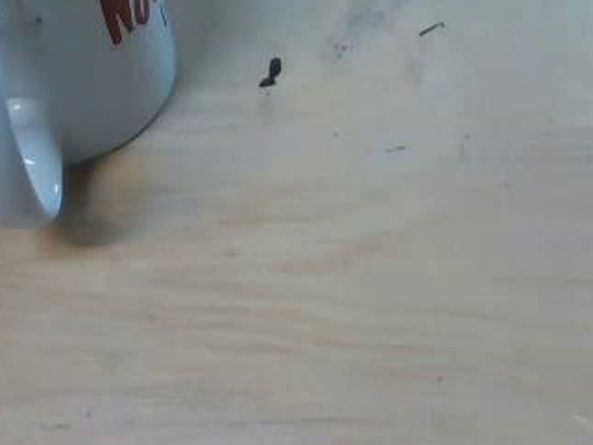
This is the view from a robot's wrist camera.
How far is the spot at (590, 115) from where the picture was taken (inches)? 14 in
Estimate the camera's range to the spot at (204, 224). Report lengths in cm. 35 cm
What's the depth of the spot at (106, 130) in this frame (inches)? 14 in
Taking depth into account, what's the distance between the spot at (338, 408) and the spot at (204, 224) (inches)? 3 in
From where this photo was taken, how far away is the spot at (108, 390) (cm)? 31 cm
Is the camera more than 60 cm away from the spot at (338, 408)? no
